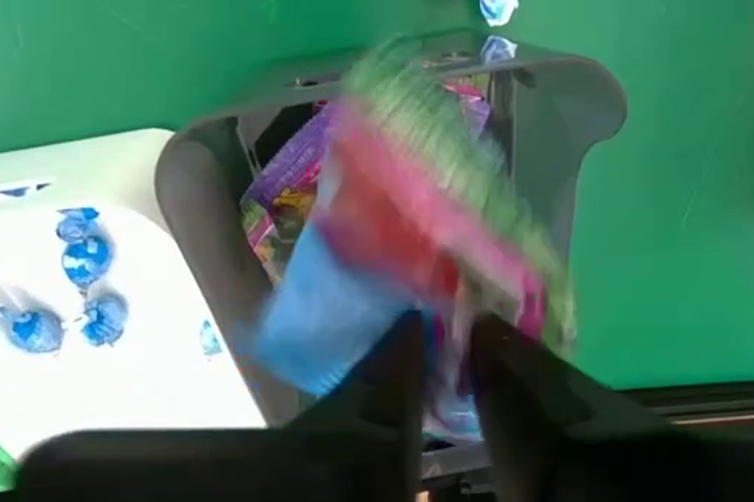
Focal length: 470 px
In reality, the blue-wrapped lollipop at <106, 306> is 1.9 cm wide.
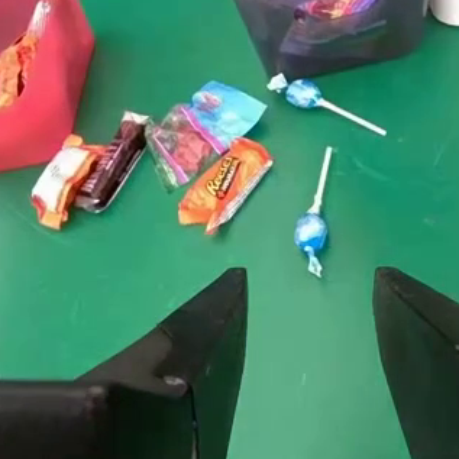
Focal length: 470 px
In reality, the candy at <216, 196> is 3.2 cm wide.
